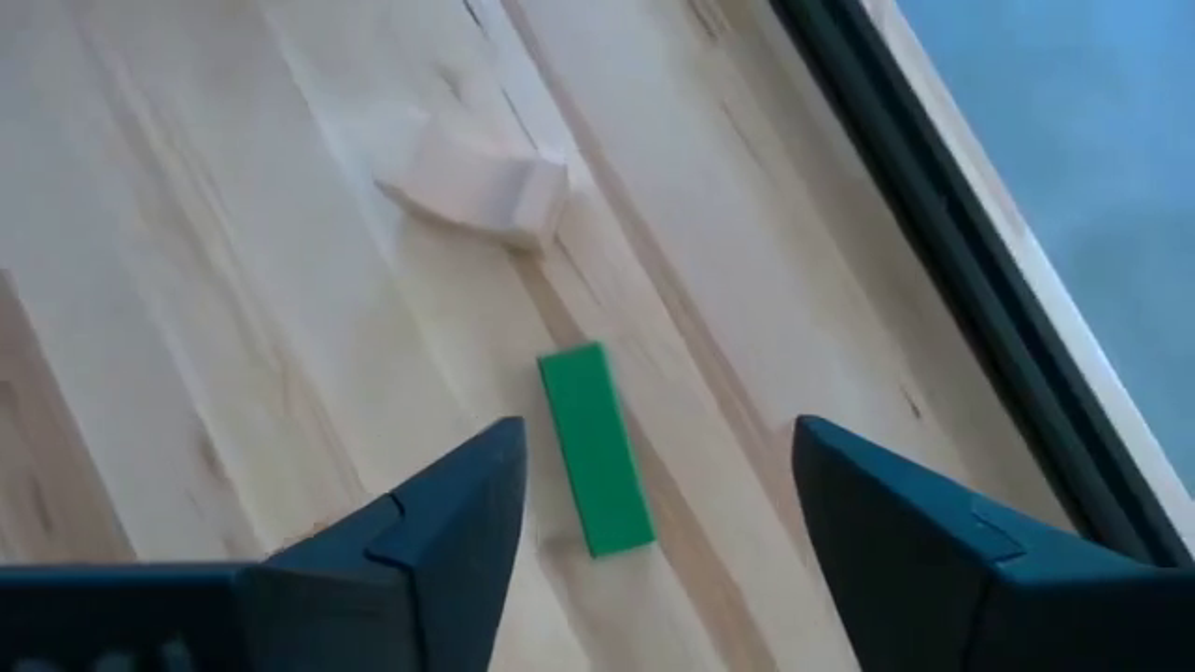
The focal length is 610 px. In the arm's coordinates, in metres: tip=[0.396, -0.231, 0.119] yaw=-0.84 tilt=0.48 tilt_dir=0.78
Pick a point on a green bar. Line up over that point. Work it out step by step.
Green bar: pixel (596, 448)
Going straight down, the gripper lands at: (644, 427)
Offset right in the image ≈ -0.017 m
Offset up in the image ≈ -0.007 m
Image right, in the arm's axes = (cos(yaw), sin(yaw)) = (cos(-0.84), sin(-0.84)) = (0.667, -0.745)
Image up, in the arm's axes = (-sin(yaw), cos(yaw)) = (0.745, 0.667)
Move = offset right * image right + offset up * image up = -0.017 * (0.667, -0.745) + (-0.007) * (0.745, 0.667) = (-0.017, 0.008) m
New position = tip + move = (0.396, -0.231) + (-0.017, 0.008) = (0.379, -0.223) m
Distance to move = sqrt((-0.017)^2 + 0.008^2) = 0.019 m
Lined up before moving (within 0.02 m)? 0.019 < 0.02, so yes
